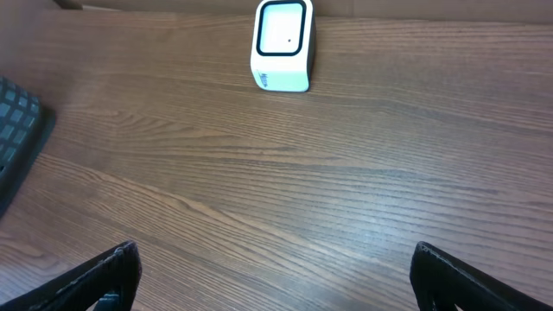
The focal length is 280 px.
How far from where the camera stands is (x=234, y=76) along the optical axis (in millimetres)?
510

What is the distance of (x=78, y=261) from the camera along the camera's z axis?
465mm

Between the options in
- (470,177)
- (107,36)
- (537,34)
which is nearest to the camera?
(470,177)

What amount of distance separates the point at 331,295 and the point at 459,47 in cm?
39.5

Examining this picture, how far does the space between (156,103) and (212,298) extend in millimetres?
365

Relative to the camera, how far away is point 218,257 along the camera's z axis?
15.80 inches

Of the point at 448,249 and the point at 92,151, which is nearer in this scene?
the point at 448,249

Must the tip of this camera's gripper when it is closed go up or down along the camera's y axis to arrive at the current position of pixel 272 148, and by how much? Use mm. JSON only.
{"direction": "up", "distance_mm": 44}

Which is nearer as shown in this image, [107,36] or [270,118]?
[270,118]

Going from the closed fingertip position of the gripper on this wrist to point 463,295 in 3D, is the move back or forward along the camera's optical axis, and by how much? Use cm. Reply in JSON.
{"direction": "back", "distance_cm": 2.5}

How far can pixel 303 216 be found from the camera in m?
0.388

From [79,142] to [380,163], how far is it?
57.0 cm

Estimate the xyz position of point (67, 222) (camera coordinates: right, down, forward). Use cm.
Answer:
(-37.1, 12.3, 49.9)

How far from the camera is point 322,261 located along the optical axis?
0.362m

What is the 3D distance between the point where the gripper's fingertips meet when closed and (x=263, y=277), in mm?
309

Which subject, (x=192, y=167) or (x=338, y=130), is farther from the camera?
(x=192, y=167)

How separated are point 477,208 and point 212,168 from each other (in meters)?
0.368

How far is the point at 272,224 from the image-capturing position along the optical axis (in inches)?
15.60

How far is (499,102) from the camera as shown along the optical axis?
36.9 centimetres

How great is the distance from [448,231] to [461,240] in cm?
1.7

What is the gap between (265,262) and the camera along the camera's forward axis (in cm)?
38.1

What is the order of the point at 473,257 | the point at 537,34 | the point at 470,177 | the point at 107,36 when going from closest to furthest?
1. the point at 473,257
2. the point at 470,177
3. the point at 537,34
4. the point at 107,36

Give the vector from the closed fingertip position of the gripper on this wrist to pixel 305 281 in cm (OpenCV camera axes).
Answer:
(4.0, 12.8, 26.4)

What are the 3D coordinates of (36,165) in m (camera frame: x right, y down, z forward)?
(-0.490, 0.023, 0.573)

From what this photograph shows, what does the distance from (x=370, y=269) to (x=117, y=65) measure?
636mm

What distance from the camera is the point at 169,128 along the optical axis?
0.509m

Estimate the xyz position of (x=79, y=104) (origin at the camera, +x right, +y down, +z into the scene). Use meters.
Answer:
(-0.423, -0.107, 0.603)
